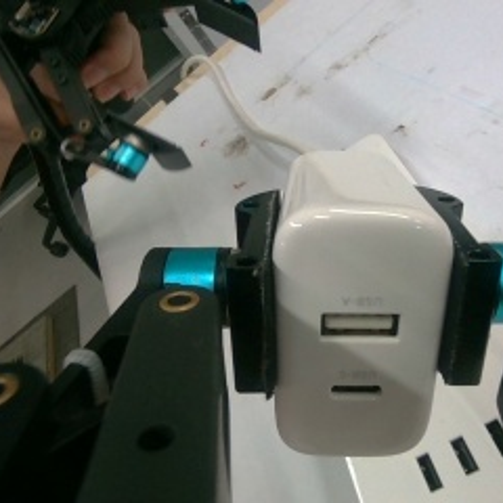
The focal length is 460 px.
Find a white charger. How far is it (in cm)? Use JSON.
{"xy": [361, 256], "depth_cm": 8.1}
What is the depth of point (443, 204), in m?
0.109
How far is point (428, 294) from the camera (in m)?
0.084
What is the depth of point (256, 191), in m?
0.358
